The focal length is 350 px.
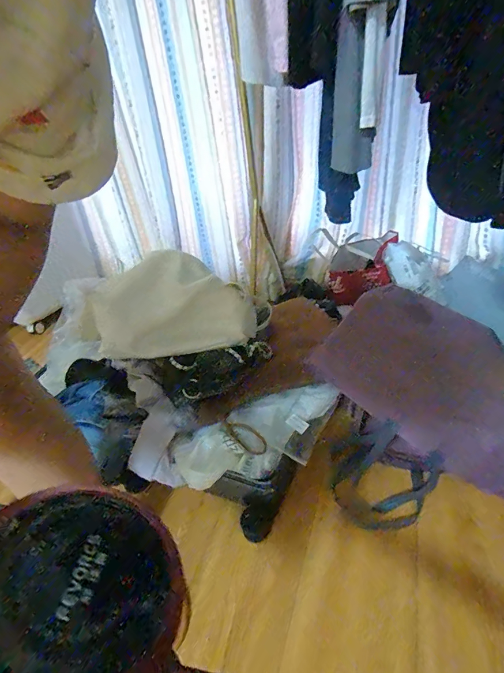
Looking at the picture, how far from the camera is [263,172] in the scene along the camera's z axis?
48.13 inches

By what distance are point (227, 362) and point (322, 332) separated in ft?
1.115

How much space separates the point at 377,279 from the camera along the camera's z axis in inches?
41.78

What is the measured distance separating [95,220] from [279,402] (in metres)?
1.273

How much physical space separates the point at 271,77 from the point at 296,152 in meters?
0.435

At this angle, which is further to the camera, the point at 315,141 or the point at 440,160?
the point at 315,141

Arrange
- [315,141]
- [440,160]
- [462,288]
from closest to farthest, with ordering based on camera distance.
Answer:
[440,160] → [462,288] → [315,141]

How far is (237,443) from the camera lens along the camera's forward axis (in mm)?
666

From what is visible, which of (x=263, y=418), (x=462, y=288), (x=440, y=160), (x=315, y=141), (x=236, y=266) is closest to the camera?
(x=263, y=418)

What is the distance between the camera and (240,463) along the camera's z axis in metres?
0.668

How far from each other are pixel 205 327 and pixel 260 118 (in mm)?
742

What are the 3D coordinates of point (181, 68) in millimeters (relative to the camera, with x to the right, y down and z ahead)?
(-231, -875, 1157)

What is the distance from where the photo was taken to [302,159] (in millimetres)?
1276

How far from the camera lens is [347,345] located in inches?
38.50

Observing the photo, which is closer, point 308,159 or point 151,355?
point 151,355

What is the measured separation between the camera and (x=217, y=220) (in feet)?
4.501

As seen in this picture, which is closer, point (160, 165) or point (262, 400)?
point (262, 400)

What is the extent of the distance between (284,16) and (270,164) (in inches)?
18.21

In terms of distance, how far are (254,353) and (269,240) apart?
25.50 inches

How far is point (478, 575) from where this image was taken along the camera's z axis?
2.028 ft

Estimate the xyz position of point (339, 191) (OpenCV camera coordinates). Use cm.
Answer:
(26.6, -43.9, 106.9)

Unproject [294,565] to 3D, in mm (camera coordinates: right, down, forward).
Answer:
(80, 430, 664)

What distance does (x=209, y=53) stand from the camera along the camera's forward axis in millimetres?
1128
